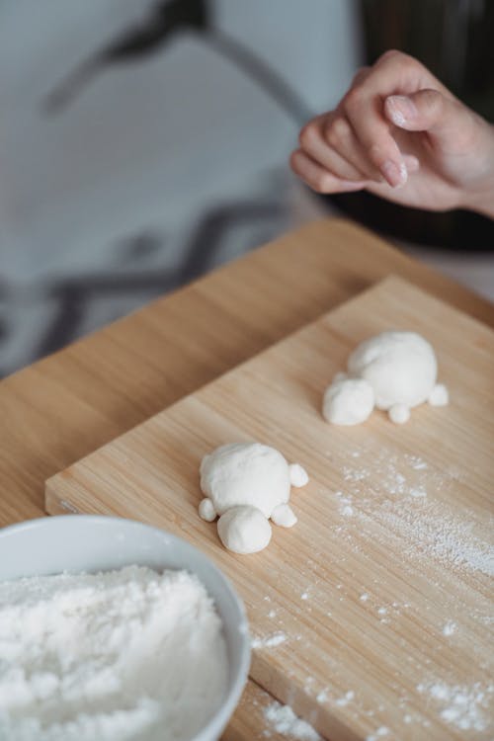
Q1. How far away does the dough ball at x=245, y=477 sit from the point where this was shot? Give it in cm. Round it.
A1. The depth is 74 cm.

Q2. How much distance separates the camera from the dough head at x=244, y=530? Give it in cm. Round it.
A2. 72 cm, roughly.

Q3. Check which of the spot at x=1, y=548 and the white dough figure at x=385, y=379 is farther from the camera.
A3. That's the white dough figure at x=385, y=379.

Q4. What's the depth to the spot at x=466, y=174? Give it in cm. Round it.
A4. 88 cm.

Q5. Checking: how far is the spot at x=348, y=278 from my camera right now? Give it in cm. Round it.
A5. Roughly 95 cm from the viewpoint.

